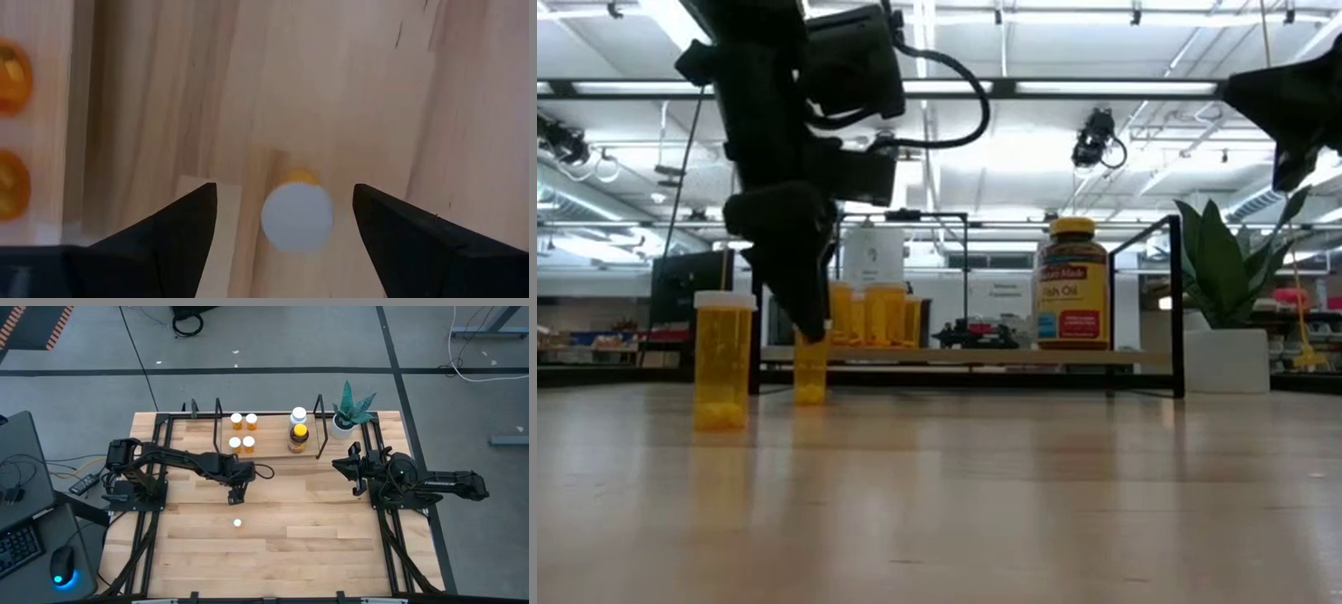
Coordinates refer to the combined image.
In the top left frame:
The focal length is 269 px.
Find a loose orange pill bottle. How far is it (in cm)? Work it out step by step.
Location: (298, 217)
Endpoints: (261, 210), (333, 210)
Apparent size = 333 - 261 = 72 px
Real size ≈ 2.7 cm
Distance = focal length * real size / apparent size = 269 * 2.7 / 72 = 10.1 cm
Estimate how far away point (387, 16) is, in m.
0.147
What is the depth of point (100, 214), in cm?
18.1
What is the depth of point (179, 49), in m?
0.165
